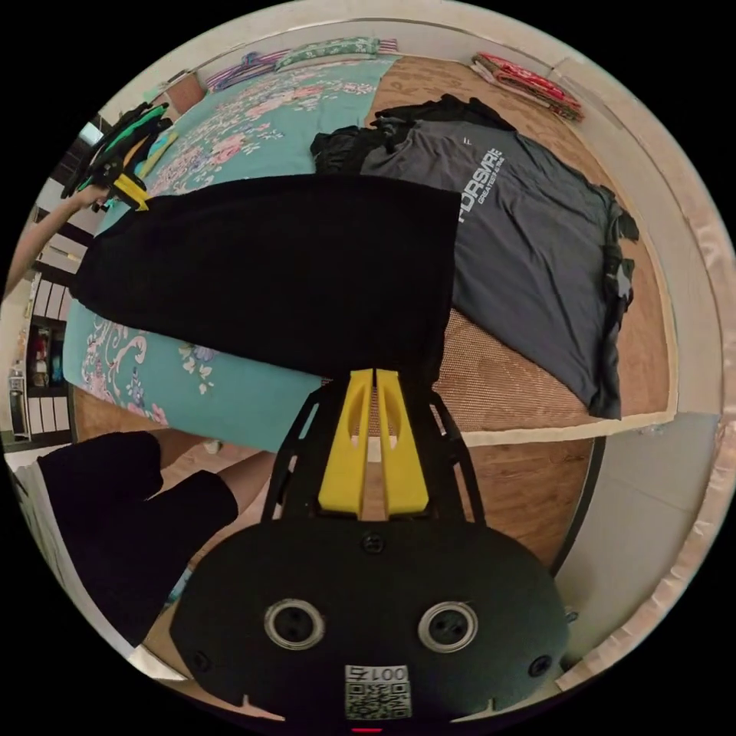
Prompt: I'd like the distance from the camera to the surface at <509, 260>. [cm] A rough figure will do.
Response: 30

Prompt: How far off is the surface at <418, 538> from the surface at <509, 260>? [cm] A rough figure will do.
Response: 42

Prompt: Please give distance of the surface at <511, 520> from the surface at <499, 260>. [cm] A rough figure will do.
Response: 145

